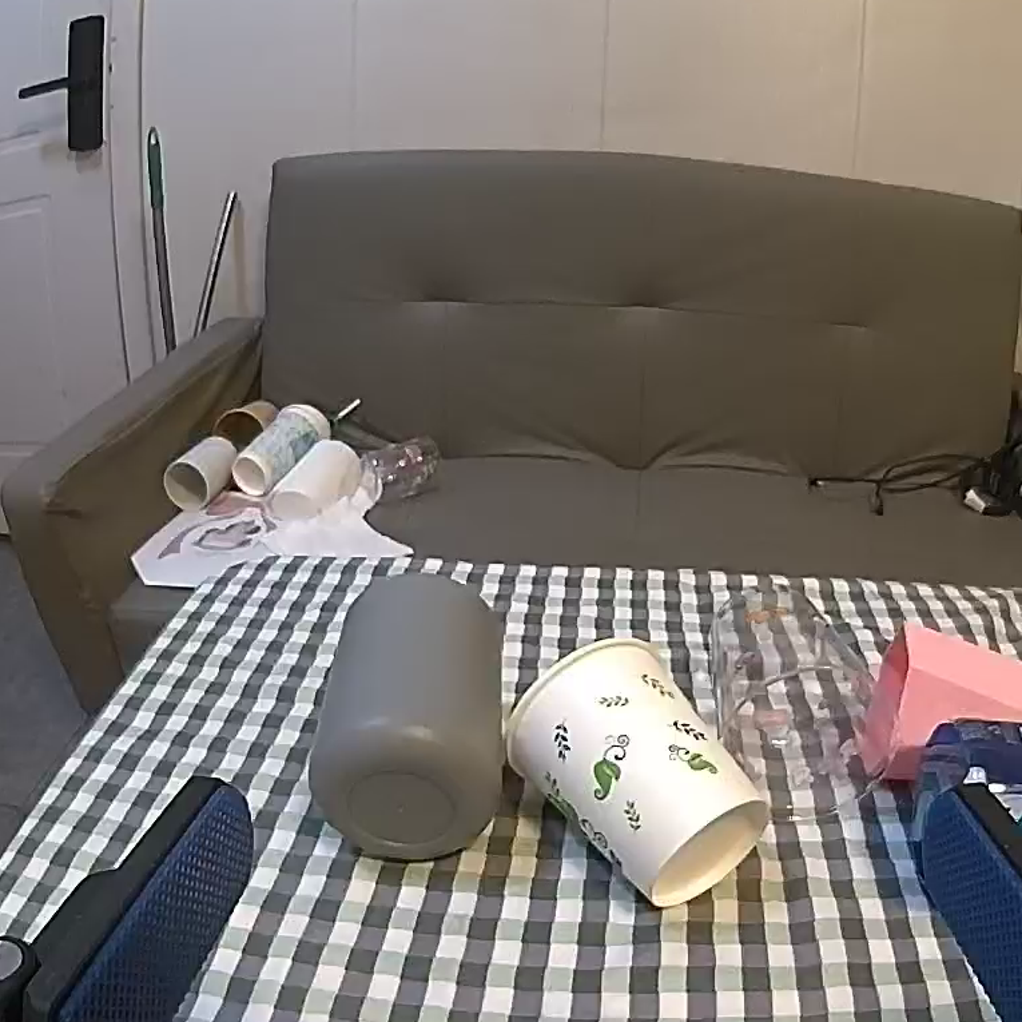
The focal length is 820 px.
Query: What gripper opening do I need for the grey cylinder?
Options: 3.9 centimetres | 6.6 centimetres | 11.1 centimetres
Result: 6.6 centimetres
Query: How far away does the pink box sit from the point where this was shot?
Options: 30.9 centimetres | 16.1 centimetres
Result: 30.9 centimetres
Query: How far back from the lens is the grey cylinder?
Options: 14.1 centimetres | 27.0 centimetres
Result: 27.0 centimetres
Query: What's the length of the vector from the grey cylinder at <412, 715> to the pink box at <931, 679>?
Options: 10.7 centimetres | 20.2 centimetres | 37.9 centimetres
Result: 20.2 centimetres
